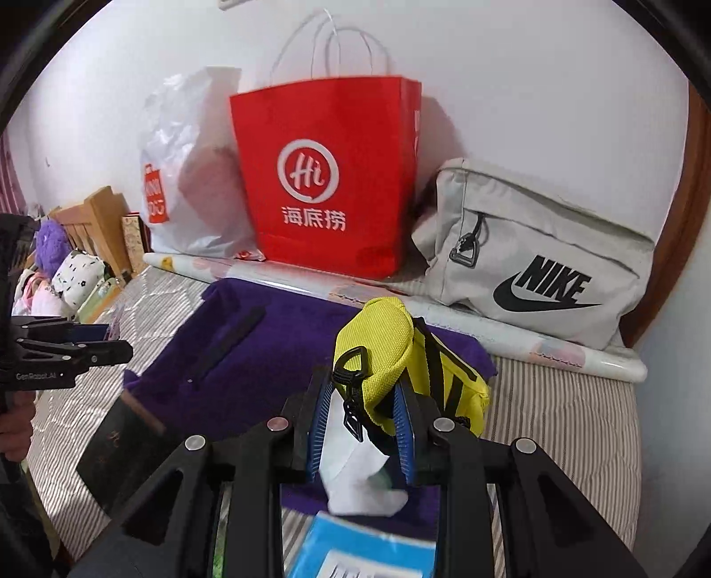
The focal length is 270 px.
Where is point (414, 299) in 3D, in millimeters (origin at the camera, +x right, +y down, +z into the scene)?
(64, -4, 323)

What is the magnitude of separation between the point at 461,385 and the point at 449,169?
0.259 metres

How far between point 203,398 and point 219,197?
0.294 metres

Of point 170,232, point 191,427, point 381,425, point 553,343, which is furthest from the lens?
point 170,232

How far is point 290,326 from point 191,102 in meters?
0.360

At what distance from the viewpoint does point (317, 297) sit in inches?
12.69

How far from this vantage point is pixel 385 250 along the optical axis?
1.159ft

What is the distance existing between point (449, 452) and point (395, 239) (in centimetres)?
30.5

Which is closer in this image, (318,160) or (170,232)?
(318,160)

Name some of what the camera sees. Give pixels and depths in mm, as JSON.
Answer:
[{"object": "small yellow pouch", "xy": [378, 351], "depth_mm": 113}, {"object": "black pen-like stick", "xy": [231, 342], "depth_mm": 310}]

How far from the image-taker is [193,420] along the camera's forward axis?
0.230m

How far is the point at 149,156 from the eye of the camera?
295mm

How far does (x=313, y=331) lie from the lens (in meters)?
0.319

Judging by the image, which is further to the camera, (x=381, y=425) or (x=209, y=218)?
(x=209, y=218)

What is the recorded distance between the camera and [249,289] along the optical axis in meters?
0.341

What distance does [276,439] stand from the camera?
0.069 metres

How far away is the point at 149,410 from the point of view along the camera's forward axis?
0.596 feet

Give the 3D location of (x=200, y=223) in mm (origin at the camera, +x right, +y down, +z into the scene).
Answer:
(-250, -122, 361)
